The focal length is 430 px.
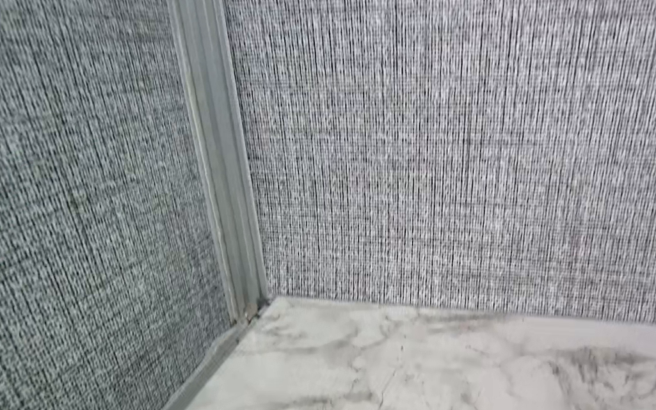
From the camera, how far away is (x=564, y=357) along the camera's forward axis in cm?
38.6

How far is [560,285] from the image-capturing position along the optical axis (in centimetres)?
48.7

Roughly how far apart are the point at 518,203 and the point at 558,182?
48 millimetres

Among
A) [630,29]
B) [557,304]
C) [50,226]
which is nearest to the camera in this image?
[50,226]

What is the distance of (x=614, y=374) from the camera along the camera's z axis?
35.7 centimetres

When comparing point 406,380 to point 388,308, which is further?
point 388,308

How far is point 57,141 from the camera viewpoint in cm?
37.6

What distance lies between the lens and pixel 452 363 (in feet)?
1.304

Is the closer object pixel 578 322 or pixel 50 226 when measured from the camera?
pixel 50 226

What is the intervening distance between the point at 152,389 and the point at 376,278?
11.23 inches

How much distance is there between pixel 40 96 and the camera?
367mm

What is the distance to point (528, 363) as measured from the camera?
0.384 meters

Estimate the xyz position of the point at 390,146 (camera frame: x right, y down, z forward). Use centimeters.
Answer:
(7.9, -6.2, 52.5)

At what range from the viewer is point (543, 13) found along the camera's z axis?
44.1cm

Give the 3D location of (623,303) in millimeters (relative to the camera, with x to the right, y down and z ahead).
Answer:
(358, 110, 465)

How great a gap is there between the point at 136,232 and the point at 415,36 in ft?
1.129

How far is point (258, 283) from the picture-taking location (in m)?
0.603

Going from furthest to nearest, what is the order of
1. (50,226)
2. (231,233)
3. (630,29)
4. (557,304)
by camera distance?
(231,233) → (557,304) → (630,29) → (50,226)

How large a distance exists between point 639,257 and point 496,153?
0.203m

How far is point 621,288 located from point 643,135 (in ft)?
0.544

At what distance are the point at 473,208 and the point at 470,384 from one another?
21.2cm

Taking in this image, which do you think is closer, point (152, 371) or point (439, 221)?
point (152, 371)

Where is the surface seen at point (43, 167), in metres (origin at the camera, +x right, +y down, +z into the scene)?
(-0.210, -0.021, 0.363)
